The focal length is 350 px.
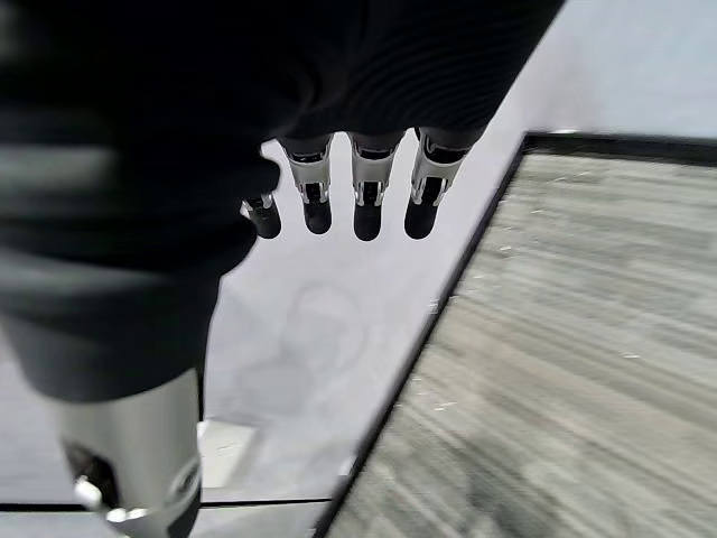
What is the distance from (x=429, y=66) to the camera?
7.4 centimetres

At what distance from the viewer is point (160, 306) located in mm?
60

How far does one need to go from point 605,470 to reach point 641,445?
0.217 ft

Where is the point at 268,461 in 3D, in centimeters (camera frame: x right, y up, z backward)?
(-11.2, -27.2, -54.9)

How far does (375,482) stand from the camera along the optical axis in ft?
2.410

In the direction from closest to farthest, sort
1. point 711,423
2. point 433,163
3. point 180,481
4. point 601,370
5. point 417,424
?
point 180,481, point 433,163, point 711,423, point 601,370, point 417,424

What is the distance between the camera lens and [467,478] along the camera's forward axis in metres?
0.654

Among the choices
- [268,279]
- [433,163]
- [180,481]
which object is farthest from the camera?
[268,279]

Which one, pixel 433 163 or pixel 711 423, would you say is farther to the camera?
pixel 711 423

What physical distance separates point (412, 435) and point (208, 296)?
0.753 metres

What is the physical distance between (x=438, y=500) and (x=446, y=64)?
75.9cm

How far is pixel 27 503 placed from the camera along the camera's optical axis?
1.100 feet

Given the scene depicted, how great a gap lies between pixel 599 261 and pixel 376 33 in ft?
2.635

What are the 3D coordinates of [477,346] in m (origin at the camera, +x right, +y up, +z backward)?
(0.286, -0.128, -0.740)

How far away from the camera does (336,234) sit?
47.5 cm

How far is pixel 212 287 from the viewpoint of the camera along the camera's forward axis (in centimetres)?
7.0

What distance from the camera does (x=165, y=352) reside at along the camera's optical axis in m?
0.065

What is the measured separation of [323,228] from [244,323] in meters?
0.271

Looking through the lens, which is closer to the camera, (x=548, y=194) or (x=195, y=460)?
(x=195, y=460)

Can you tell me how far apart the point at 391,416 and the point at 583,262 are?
49.8 cm

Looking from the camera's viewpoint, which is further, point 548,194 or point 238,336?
point 548,194

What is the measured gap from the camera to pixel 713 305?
22.58 inches

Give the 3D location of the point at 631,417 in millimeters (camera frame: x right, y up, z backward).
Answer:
(468, -212, -569)
